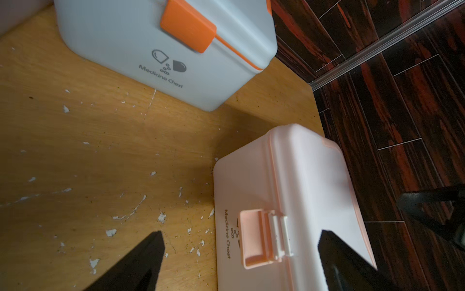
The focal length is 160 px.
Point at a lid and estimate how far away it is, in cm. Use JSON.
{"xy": [238, 22], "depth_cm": 16.3}
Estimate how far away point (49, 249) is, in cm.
14.0
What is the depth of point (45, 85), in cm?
16.8
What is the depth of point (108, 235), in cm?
16.6
